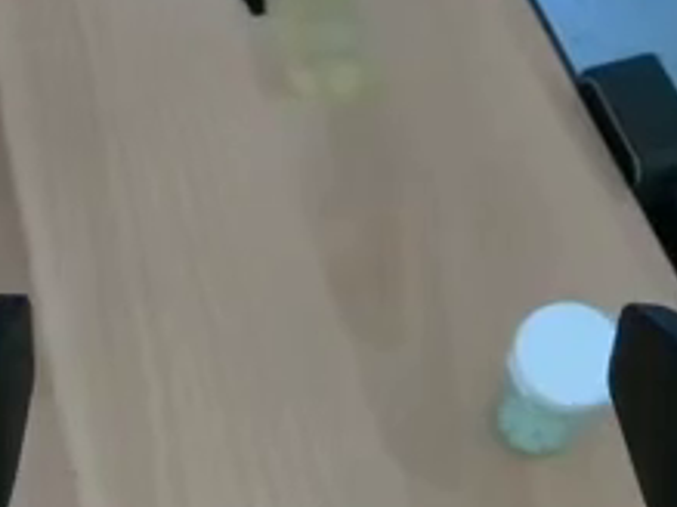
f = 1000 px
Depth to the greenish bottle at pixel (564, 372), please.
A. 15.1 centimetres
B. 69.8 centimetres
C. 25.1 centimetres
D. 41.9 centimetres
C.
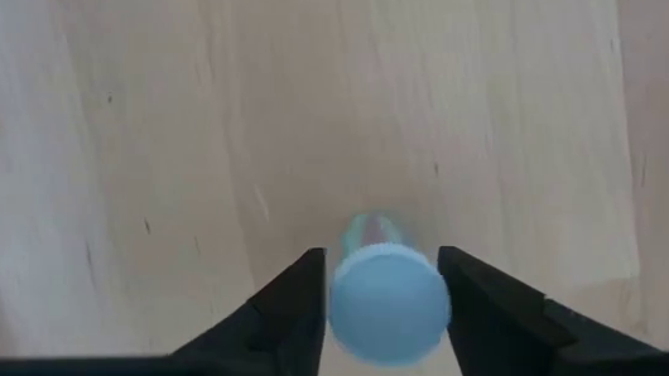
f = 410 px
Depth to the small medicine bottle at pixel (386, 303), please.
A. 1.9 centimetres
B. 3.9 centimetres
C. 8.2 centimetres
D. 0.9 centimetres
C.
